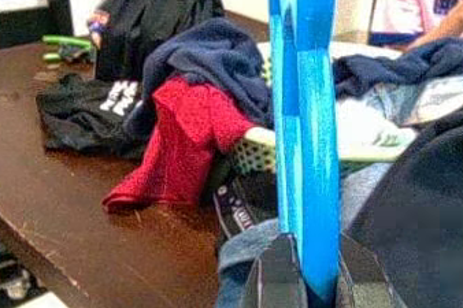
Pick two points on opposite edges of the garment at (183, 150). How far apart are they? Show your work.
True size ≈ 12.4 cm
Edge pixels: (159, 202), (213, 87)
Size in pixels = √((213 - 159)² + (202 - 87)²) = 127 px
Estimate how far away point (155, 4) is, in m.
0.66
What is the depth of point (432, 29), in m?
1.24
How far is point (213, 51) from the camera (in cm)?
53.4
